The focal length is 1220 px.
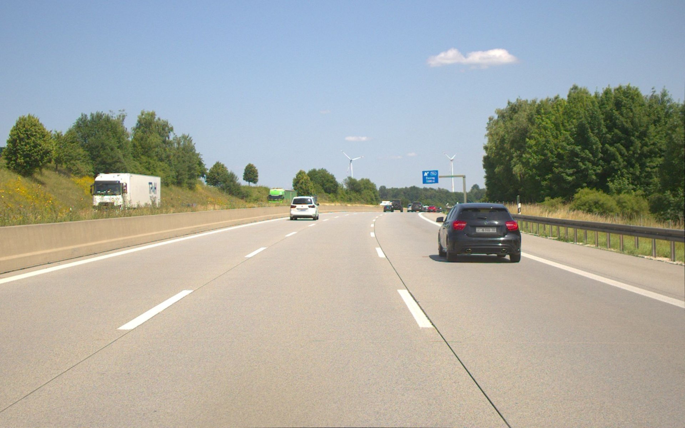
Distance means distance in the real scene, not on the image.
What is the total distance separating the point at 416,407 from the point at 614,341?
16.5 ft

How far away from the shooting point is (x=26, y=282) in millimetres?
21238

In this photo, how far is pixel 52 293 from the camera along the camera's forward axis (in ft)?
62.4

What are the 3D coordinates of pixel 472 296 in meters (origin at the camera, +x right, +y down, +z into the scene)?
(2.04, 1.34, 18.95)

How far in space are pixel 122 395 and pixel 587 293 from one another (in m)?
11.9

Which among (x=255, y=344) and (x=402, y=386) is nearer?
(x=402, y=386)

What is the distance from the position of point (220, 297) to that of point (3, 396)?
904cm

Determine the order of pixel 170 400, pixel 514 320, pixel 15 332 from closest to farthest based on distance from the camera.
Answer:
pixel 170 400, pixel 15 332, pixel 514 320

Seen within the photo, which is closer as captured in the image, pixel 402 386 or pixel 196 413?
pixel 196 413

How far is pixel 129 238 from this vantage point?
36382mm

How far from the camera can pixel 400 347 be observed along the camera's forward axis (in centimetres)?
1252

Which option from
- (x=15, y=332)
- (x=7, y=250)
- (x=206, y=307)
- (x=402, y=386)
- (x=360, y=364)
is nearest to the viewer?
(x=402, y=386)

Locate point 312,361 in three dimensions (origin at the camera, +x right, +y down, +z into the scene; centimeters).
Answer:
(-26, 140, 1131)

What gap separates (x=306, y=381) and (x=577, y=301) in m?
8.90

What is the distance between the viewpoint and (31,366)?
428 inches

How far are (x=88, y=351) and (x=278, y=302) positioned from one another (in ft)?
19.1

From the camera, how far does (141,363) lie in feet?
36.6

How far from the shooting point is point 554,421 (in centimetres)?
845

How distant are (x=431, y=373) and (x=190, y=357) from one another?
243 centimetres

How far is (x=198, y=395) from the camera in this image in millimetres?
9384

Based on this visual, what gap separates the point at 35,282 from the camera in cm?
2125

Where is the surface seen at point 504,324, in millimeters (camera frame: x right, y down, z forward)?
(2004, 1385, 14887)

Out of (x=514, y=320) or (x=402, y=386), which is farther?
(x=514, y=320)
